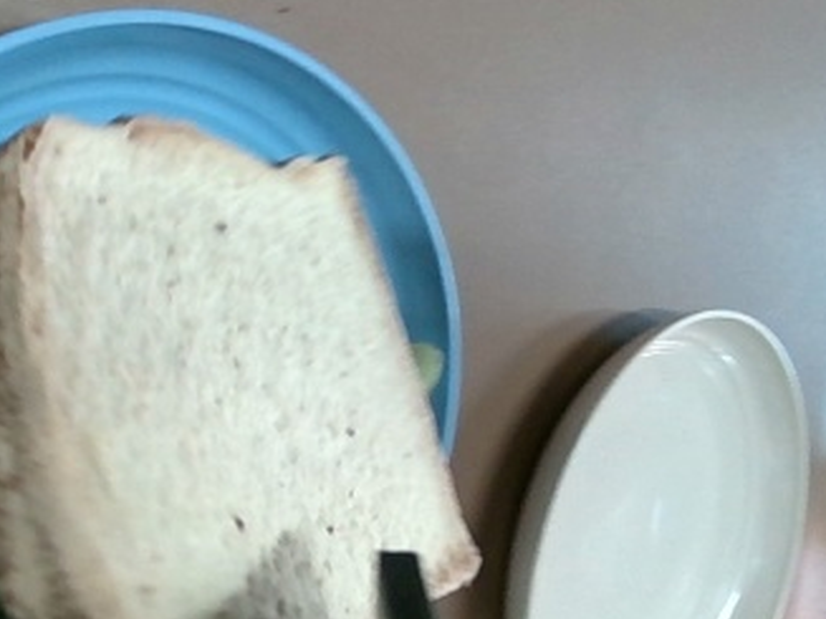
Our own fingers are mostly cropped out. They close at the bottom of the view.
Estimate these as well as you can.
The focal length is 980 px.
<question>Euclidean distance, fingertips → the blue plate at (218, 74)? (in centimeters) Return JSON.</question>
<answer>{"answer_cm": 13.1}</answer>
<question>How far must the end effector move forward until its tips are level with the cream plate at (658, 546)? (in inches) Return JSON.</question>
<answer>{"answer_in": 10.0}</answer>
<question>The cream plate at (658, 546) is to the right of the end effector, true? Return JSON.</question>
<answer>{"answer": true}</answer>
